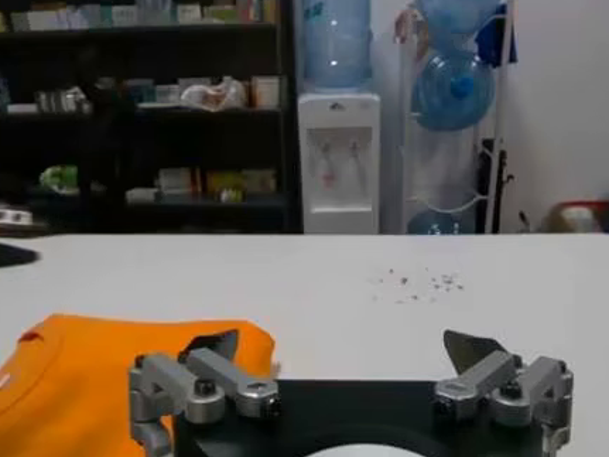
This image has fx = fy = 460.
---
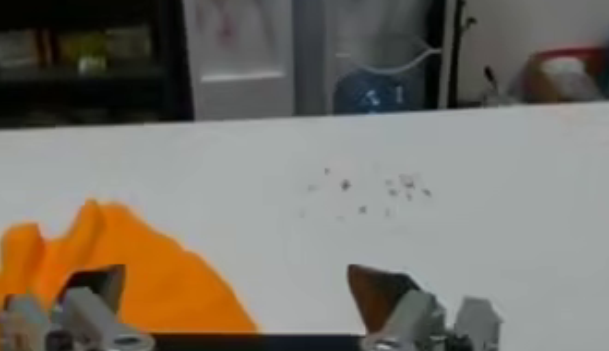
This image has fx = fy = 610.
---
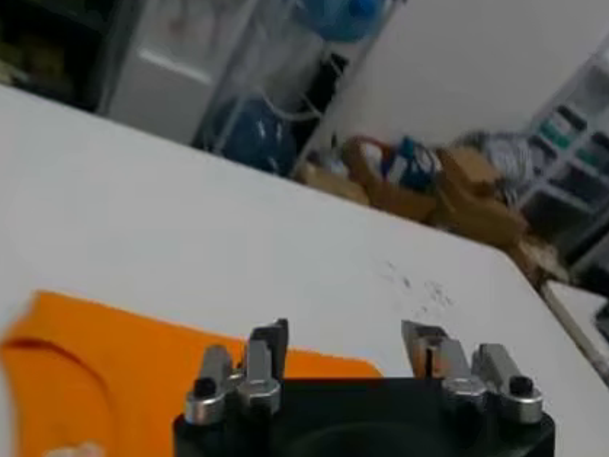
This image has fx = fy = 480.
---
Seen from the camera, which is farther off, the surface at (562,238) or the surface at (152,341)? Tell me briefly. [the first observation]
The surface at (562,238) is deeper.

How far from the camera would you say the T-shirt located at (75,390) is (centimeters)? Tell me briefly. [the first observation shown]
Approximately 42.4 centimetres.

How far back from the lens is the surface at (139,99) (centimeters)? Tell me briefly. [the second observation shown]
That's 204.6 centimetres.

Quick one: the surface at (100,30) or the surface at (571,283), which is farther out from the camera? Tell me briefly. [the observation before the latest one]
I'd go with the surface at (100,30).

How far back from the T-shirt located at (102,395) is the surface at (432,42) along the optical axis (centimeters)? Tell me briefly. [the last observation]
The surface at (432,42) is 181.2 centimetres farther back.

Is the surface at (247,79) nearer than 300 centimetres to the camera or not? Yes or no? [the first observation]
Yes.

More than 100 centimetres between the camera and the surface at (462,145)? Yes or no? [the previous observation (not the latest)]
No.

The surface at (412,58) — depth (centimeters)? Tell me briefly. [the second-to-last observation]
It's roughly 208.6 centimetres from the lens.

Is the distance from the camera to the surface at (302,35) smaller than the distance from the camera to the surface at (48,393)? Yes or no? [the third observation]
No.

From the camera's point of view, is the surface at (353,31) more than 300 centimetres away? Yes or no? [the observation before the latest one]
No.

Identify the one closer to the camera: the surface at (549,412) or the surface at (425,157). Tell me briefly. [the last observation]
I'd say the surface at (549,412).

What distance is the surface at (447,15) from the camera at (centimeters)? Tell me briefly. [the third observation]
204.0 centimetres or so.

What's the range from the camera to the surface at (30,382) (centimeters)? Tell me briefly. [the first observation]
Close to 42.4 centimetres.

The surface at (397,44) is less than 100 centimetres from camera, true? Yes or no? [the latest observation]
No.

